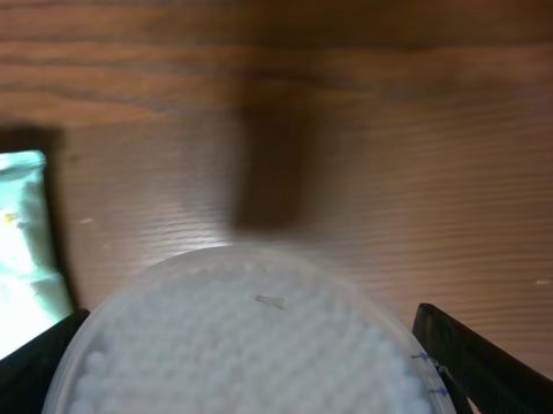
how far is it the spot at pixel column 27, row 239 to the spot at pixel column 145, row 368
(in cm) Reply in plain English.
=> Going straight from the spot at pixel column 27, row 239 to the spot at pixel column 145, row 368 covers 14.4 centimetres.
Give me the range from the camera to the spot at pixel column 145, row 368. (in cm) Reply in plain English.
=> The estimated depth of the spot at pixel column 145, row 368 from the camera is 7.4 centimetres.
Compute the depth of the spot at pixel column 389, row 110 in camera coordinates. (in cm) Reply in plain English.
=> The spot at pixel column 389, row 110 is at a depth of 19.1 centimetres.
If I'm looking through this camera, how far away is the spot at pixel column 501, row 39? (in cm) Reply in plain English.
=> From the lens, the spot at pixel column 501, row 39 is about 18.4 centimetres away.
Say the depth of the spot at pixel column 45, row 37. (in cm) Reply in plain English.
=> The depth of the spot at pixel column 45, row 37 is 18.2 centimetres.
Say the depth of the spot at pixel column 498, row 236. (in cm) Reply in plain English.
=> The distance between the lens and the spot at pixel column 498, row 236 is 20.6 centimetres.
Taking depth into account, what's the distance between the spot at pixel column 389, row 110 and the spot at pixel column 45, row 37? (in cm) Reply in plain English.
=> Measured in 3D, the distance from the spot at pixel column 389, row 110 to the spot at pixel column 45, row 37 is 18.0 centimetres.
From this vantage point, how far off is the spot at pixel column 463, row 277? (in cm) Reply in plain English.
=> From the viewpoint of this photo, the spot at pixel column 463, row 277 is 21.1 centimetres away.
